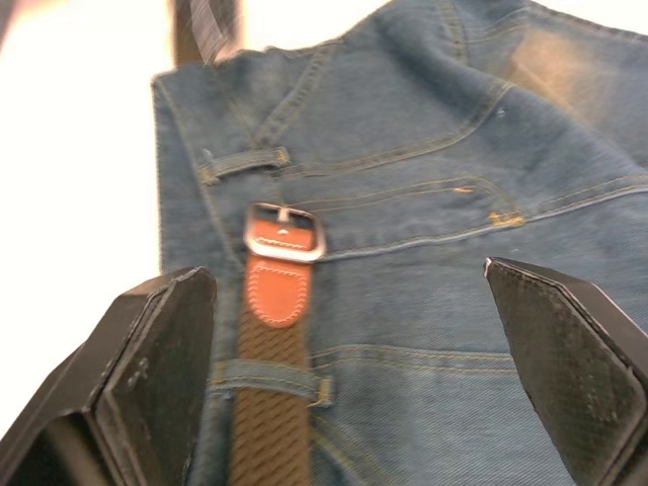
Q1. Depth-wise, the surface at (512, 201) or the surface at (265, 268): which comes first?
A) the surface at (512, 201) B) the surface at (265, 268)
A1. B)

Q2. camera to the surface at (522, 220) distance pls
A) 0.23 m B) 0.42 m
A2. A)

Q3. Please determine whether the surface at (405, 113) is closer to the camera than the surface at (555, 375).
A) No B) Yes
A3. A)

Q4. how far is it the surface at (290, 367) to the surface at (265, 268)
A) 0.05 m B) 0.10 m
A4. A)

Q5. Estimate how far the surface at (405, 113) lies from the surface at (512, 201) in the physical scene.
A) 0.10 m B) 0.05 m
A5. A)

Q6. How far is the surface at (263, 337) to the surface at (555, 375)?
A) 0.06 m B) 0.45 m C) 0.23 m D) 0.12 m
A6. D)

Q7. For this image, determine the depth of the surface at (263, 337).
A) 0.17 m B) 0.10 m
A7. A)

